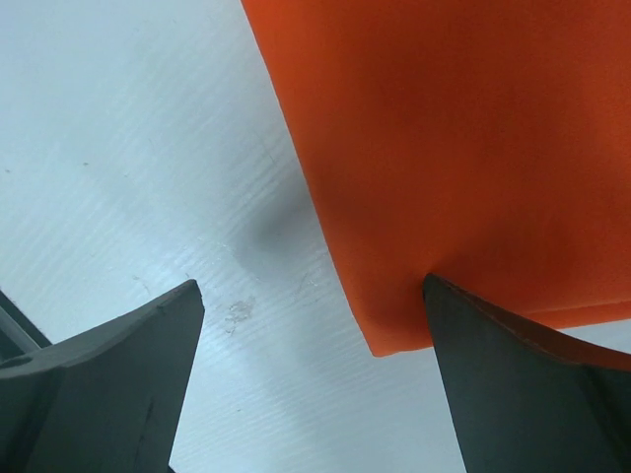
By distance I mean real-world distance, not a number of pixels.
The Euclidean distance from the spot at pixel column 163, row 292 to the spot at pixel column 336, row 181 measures 0.11 meters.
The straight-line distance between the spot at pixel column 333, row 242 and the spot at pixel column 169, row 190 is 0.08 meters.
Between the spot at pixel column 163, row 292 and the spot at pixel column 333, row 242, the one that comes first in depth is the spot at pixel column 333, row 242.
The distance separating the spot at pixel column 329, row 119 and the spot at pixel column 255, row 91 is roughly 0.04 meters.
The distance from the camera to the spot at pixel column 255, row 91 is 0.16 meters.
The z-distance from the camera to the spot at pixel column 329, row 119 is 0.14 meters.
